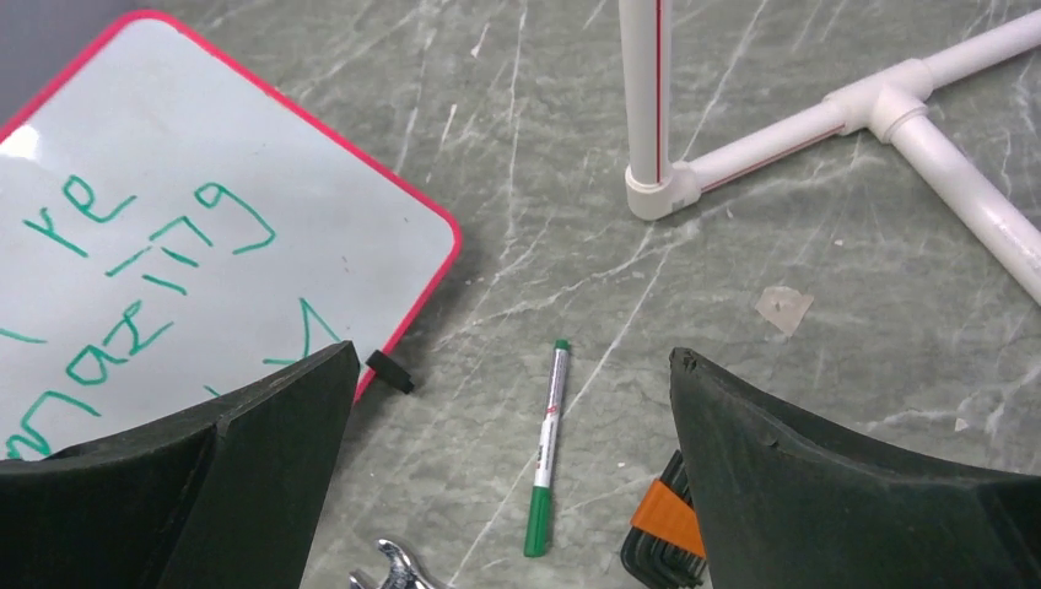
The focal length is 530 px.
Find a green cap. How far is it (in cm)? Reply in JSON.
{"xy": [537, 536], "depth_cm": 32.8}
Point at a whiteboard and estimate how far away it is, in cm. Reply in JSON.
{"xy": [219, 246], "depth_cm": 35.9}
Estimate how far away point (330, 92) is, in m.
0.557
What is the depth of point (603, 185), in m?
0.436
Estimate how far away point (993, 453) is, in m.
0.303
